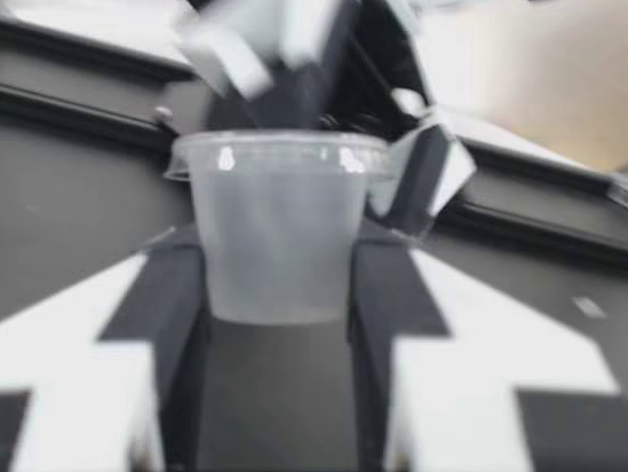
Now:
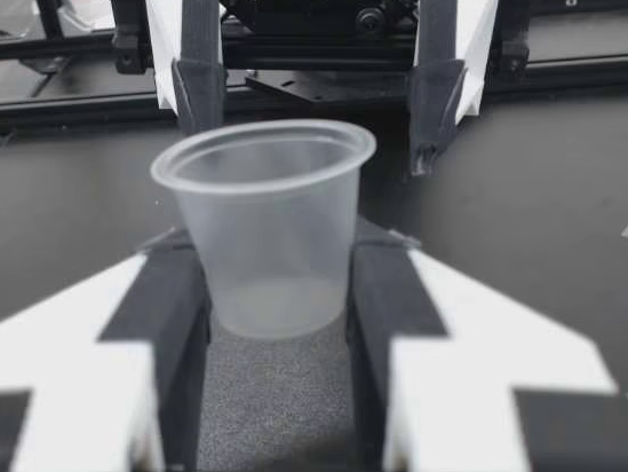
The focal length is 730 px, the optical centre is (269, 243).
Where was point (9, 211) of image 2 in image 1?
out of view
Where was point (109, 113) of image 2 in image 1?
[9, 106]
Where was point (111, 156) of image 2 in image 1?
[1, 149]
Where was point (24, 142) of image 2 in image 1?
out of view
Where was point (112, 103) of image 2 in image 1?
[17, 97]
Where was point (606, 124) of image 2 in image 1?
[465, 265]
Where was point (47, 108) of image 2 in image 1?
out of view
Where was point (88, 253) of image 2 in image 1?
out of view
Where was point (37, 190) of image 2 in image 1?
out of view
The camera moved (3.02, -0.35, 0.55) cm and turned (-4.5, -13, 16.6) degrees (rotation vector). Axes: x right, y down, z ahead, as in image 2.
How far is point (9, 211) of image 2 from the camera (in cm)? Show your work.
In image 1: out of view, so can't triangulate
Estimated depth: about 51.8 cm
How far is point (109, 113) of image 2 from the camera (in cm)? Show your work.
In image 1: (9, 106)
Lens distortion: small
Corrected for the turn = (9, 106) rotated by (4.5, 13, -16.6) degrees = (146, 110)
Disparity in x = 146 - 109 = 37 px
Pixels from centre = 146 - 269 = -123 px
Depth = (focal length * move right - pixels from centre * move ahead) / disparity = (730 * 3.02 - (-123) * 0.55) / 37 = (2204.6 - (-67.65)) / 37 = 2272.25 / 37 = 61.4 cm
